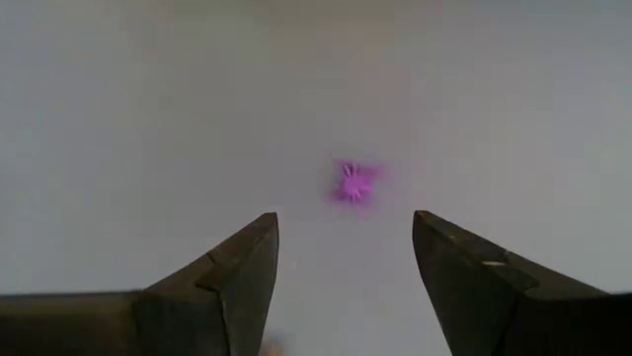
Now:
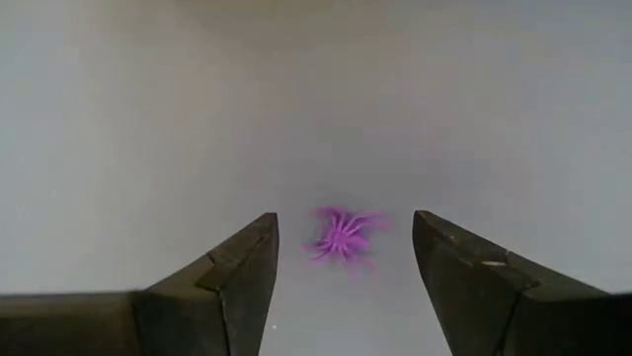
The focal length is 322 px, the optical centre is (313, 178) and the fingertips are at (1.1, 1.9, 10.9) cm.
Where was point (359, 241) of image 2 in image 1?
[371, 190]
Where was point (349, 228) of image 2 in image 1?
[361, 177]
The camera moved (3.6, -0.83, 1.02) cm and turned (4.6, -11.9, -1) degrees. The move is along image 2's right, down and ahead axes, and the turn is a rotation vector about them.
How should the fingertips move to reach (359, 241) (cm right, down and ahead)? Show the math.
Same point in image 1: (371, 190)
Lens distortion: small
Corrected for the turn = (371, 190) rotated by (-4.6, 11.9, 1) degrees = (444, 219)
Parallax in x = 444 − 359 = 85 px
Pixels from centre = 444 − 313 = 131 px
Depth = (focal length × move right − pixels from centre × move ahead) ÷ parallax = (322 × 3.6 − 131 × 1.02) ÷ 85 = (1159.2 − 133.62) ÷ 85 = 1025.58 ÷ 85 = 12.1 cm
Right of the camera = (x − centre x) × depth ÷ focal length = (359 − 313) × 12.1 ÷ 322 = 1.7 cm
Down from the camera = (y − centre y) × depth ÷ focal length = (241 − 178) × 12.1 ÷ 322 = 2.4 cm
From the fingertips = (right, down, depth) − fingertips = (1.7, 2.4, 12.1) − (1.1, 1.9, 10.9) = (0.6, 0.5, 1.2) cm
Between the fingers? maybe
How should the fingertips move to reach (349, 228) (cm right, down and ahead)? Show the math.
Same point in image 1: (361, 177)
Lens distortion: small
Corrected for the turn = (361, 177) rotated by (-4.6, 11.9, 1) degrees = (433, 205)
Parallax in x = 433 − 349 = 84 px
Pixels from centre = 433 − 313 = 120 px
Depth = (focal length × move right − pixels from centre × move ahead) ÷ parallax = (322 × 3.6 − 120 × 1.02) ÷ 84 = (1159.2 − 122.4) ÷ 84 = 1036.8 ÷ 84 = 12.3 cm
Right of the camera = (x − centre x) × depth ÷ focal length = (349 − 313) × 12.3 ÷ 322 = 1.4 cm
Down from the camera = (y − centre y) × depth ÷ focal length = (228 − 178) × 12.3 ÷ 322 = 1.9 cm
From the fingertips = (right, down, depth) − fingertips = (1.4, 1.9, 12.3) − (1.1, 1.9, 10.9) = (0.3, 0.0, 1.4) cm
Between the fingers? maybe
